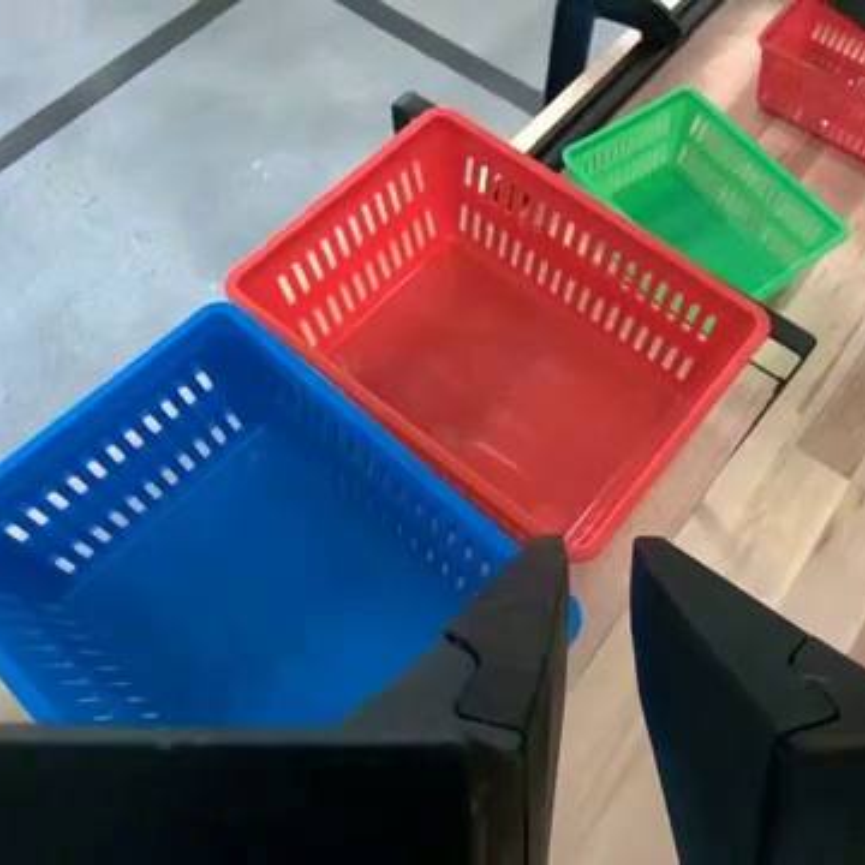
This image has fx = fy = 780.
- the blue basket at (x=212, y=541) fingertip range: 0.20 m
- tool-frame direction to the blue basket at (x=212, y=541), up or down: down
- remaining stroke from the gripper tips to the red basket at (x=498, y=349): 0.21 m
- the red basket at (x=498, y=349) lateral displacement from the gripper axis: 0.03 m to the left
